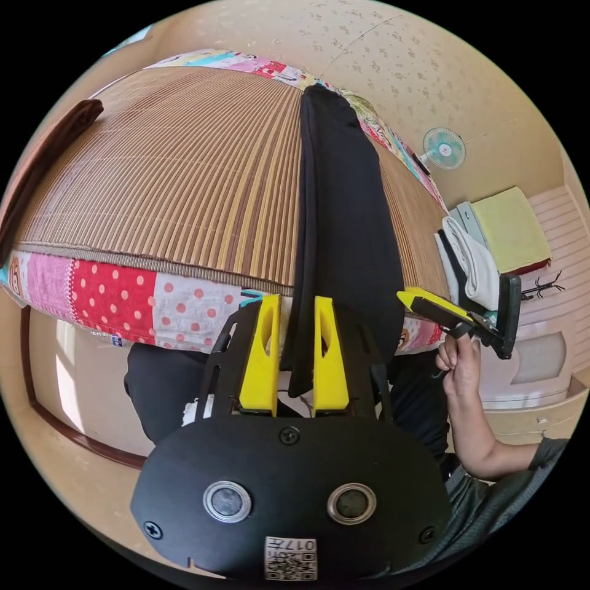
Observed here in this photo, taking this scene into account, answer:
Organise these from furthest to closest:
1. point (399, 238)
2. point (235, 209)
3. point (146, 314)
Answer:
point (399, 238), point (235, 209), point (146, 314)

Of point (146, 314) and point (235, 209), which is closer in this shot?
point (146, 314)

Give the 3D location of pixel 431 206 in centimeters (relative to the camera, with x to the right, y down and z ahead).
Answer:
(79.8, -56.6, 77.1)

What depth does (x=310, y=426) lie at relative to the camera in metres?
0.049

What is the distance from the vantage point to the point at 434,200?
87.2 cm

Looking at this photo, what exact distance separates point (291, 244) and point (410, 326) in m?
0.344

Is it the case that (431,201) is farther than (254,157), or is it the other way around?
(431,201)

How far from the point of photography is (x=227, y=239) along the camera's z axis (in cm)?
18.6

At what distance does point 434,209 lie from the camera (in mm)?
791

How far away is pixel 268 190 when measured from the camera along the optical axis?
0.231 metres

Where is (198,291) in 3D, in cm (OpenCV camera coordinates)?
(-10.8, -1.0, 16.7)

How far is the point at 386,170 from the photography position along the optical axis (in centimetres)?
53.8

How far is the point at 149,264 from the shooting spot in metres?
0.138

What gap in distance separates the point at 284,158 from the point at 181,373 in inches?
15.23

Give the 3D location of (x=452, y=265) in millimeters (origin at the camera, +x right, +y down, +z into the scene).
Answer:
(703, -159, 596)

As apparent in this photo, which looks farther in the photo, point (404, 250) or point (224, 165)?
point (404, 250)

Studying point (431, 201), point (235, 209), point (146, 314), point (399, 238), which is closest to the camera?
point (146, 314)

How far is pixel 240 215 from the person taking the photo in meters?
0.200

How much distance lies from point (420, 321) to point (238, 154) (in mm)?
546

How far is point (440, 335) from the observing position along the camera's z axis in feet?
1.655

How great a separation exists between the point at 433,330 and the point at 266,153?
64.7cm

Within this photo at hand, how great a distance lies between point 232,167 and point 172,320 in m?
0.234

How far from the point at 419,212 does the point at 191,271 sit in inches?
34.42
